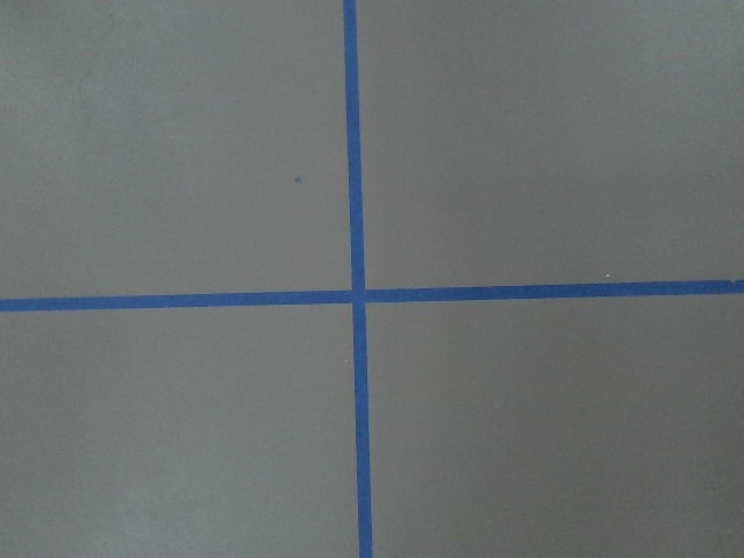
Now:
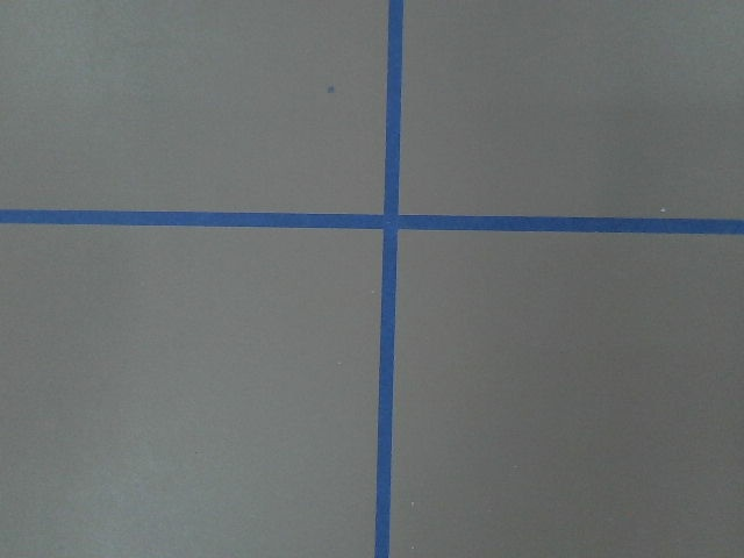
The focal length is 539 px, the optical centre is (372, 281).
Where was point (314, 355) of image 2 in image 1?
[295, 421]
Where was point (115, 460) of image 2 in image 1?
[113, 529]
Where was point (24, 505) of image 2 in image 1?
out of view
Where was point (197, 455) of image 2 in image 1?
[189, 520]
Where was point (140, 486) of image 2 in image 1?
[137, 552]
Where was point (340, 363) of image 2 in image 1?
[319, 428]
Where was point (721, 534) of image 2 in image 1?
out of view
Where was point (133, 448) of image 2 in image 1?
[129, 516]
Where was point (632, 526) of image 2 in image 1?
out of view
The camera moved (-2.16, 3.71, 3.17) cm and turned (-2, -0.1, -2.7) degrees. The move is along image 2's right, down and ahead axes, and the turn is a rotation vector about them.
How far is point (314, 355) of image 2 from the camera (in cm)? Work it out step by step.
In image 1: (295, 421)
Lens distortion: small
With the camera's turn undone = (295, 421) rotated by (2, 0.1, 2.7) degrees = (291, 397)
Disparity in y = 397 − 355 = 42 px
Pixels from centre = 397 − 281 = 116 px
Depth = (focal length × move down − pixels from centre × move ahead) / disparity = (539 × 3.71 − 116 × 3.17) / 42 = (1999.69 − 367.72) / 42 = 1631.97 / 42 = 38.9 cm
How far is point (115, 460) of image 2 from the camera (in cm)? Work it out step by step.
In image 1: (113, 529)
Lens distortion: small
With the camera's turn undone = (113, 529) rotated by (2, 0.1, 2.7) degrees = (107, 494)
Disparity in y = 494 − 460 = 34 px
Pixels from centre = 494 − 281 = 213 px
Depth = (focal length × move down − pixels from centre × move ahead) / disparity = (539 × 3.71 − 213 × 3.17) / 34 = (1999.69 − 675.21) / 34 = 1324.48 / 34 = 39.0 cm
